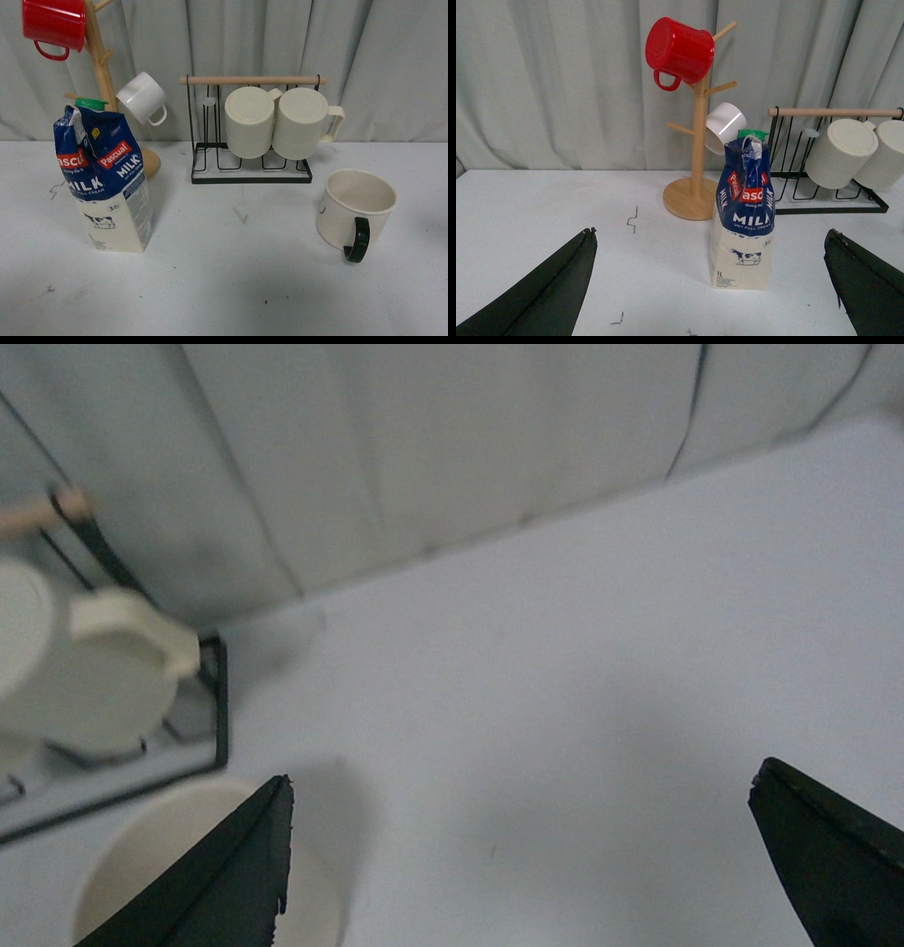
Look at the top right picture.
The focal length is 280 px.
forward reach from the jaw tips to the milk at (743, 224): 6 inches.
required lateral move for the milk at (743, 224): Right.
